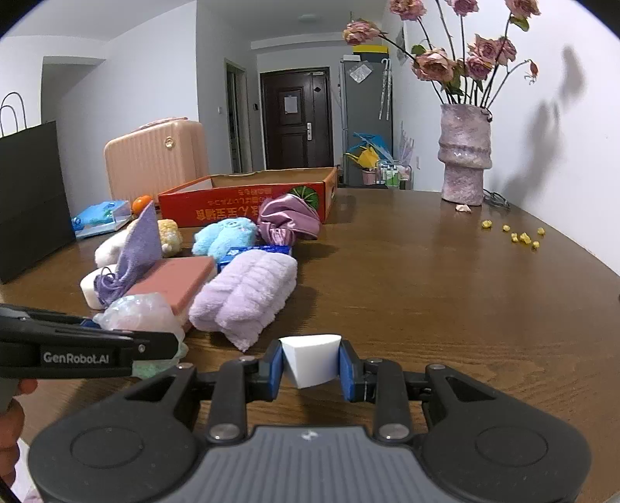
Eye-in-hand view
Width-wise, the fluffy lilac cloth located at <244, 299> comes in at 5.6 cm.
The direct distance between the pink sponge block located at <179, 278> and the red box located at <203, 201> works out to 27.8 cm.
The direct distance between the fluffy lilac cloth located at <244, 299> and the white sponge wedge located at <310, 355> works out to 9.5 cm.
